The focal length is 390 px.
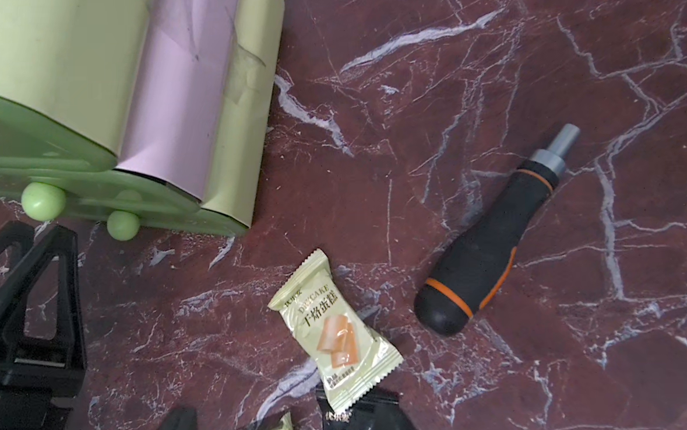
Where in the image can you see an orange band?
(450, 293)

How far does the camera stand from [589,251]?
277 mm

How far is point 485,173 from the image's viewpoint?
0.298m

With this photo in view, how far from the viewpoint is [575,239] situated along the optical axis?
280 millimetres

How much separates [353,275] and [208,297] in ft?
0.391

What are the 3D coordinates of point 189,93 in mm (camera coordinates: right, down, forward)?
(-84, -62, 200)

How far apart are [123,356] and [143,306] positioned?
41mm

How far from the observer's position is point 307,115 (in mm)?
333

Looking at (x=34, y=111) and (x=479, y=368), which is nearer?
(x=34, y=111)

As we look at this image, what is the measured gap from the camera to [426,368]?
10.81 inches

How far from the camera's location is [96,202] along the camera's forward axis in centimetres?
24.6

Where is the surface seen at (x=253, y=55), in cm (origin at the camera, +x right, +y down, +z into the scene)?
(-6.7, -10.8, 27.6)

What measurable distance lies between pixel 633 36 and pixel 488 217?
16.4 cm

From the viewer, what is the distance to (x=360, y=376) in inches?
10.36

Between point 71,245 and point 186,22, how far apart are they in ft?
0.468

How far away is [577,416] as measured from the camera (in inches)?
10.14

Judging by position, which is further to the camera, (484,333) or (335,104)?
(335,104)

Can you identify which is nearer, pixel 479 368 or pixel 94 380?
pixel 479 368
